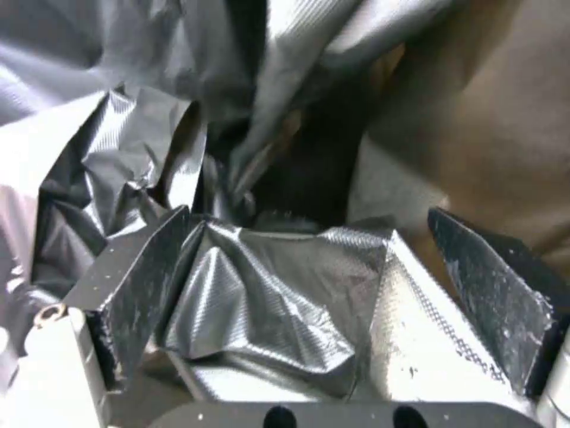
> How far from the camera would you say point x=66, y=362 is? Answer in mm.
63 millimetres
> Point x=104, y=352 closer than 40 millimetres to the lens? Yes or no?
no
